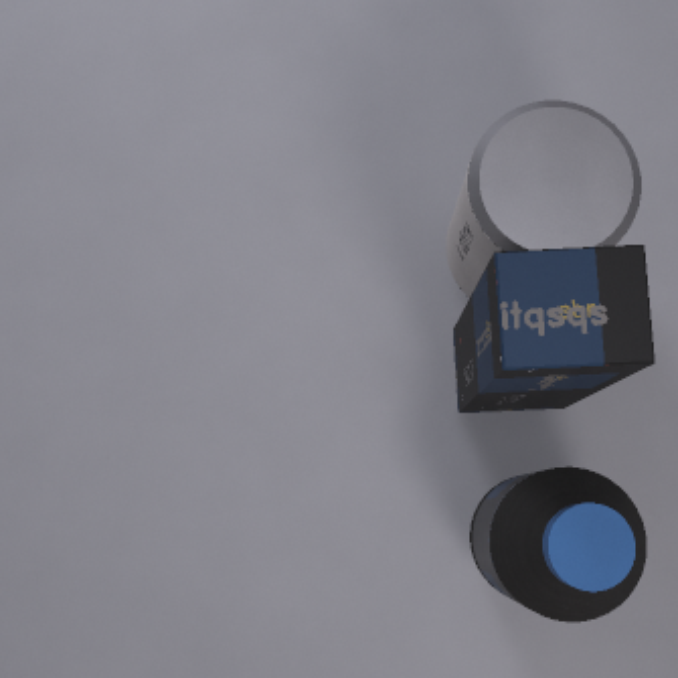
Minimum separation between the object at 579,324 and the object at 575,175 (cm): 0.4
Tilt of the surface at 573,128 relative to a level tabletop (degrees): 0
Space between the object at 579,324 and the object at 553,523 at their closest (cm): 3.0
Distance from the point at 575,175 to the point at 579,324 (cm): 8.5
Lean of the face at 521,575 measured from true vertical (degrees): 30
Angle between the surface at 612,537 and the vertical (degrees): 90
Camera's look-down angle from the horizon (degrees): 82
